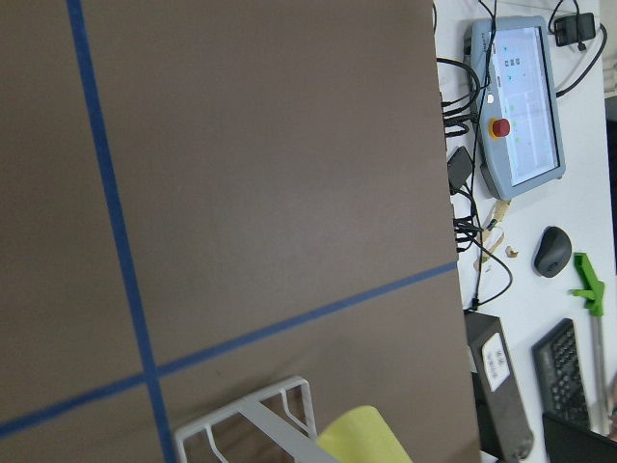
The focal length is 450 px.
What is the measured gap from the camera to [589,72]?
0.97m

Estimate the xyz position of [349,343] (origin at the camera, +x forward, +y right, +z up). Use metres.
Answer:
(0.490, 0.044, -0.125)

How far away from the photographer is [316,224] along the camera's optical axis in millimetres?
461

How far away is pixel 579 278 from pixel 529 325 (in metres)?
0.21

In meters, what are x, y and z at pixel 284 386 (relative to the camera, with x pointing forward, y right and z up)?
(0.432, -0.024, -0.151)

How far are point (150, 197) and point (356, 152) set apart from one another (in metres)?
0.23

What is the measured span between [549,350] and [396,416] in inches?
19.99

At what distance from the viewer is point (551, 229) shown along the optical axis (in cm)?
89.0

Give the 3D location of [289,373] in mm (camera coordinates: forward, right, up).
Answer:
(449, -20, -145)

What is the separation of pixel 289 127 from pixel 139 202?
0.16m

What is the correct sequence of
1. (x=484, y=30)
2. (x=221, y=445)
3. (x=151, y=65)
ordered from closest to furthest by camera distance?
1. (x=151, y=65)
2. (x=221, y=445)
3. (x=484, y=30)

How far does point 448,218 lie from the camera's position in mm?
574

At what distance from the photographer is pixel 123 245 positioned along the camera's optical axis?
35.8 cm

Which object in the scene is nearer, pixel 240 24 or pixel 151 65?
pixel 151 65

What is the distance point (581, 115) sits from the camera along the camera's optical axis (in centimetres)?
95.9

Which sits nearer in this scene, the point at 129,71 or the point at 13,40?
the point at 13,40

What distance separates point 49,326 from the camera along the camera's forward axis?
0.33m

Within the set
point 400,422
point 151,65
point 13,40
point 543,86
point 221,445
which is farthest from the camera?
point 543,86

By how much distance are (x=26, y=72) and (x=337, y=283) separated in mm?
330

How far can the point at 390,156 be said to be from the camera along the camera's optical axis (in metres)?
0.52

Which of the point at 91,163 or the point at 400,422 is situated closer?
the point at 91,163

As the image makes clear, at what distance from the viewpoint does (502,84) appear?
0.75 m

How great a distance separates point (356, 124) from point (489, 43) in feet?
1.28
